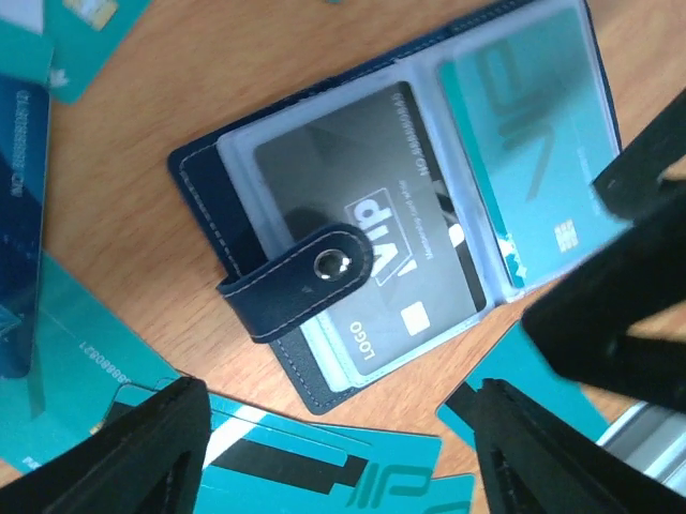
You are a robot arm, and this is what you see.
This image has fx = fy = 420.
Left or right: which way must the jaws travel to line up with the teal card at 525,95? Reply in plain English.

Horizontally, the teal card at 525,95 is offset from the gripper to the right.

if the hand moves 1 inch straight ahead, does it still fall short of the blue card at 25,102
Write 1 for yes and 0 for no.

1

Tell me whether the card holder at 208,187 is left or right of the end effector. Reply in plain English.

Relative to the end effector, the card holder at 208,187 falls on the left.

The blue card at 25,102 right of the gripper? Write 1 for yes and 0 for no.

0

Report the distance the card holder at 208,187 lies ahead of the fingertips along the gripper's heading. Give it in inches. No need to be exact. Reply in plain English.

Along the gripper's pointing direction, the card holder at 208,187 lies ahead of the fingertips by 2 inches.

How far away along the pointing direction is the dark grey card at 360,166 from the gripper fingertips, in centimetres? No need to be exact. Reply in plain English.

The approach depth from the fingertips to the dark grey card at 360,166 is about 6 centimetres.

